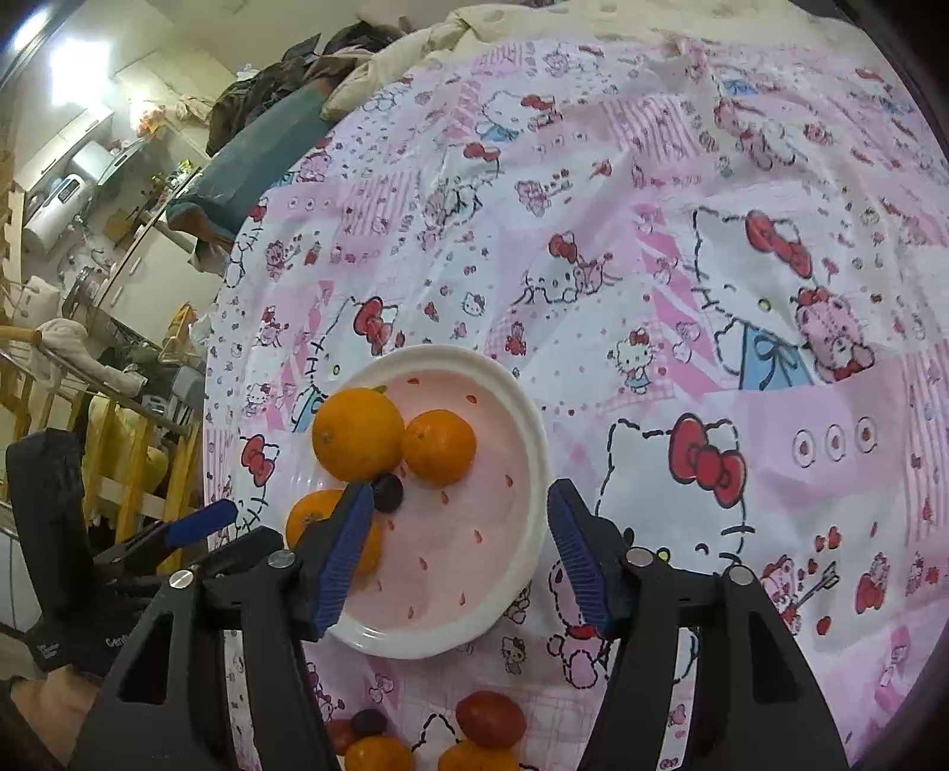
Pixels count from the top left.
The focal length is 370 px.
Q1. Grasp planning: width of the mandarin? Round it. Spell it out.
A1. four centimetres

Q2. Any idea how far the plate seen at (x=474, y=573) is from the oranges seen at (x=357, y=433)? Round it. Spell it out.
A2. eleven centimetres

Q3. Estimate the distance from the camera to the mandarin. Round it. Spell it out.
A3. twenty centimetres

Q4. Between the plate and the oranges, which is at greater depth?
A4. the oranges

